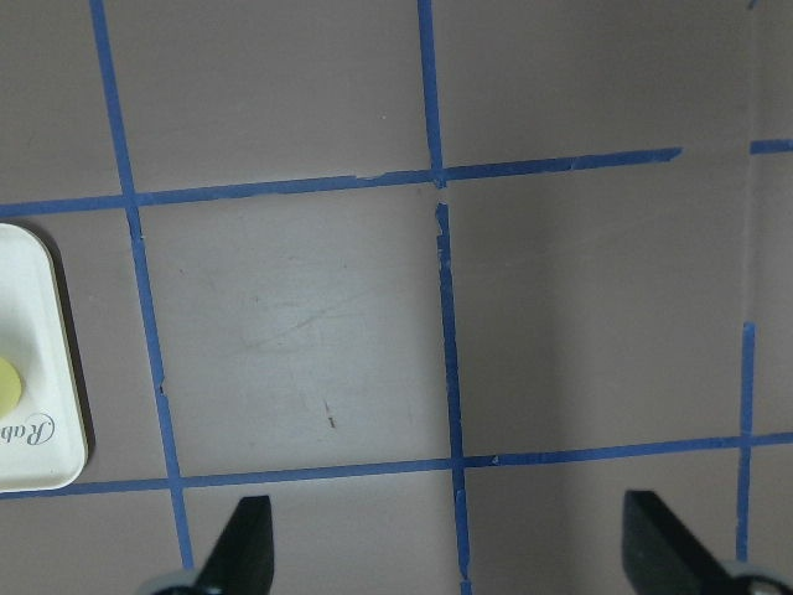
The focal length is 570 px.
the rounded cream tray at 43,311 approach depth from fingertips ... 30.0 cm.
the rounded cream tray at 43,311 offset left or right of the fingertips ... Left 30.0 cm.
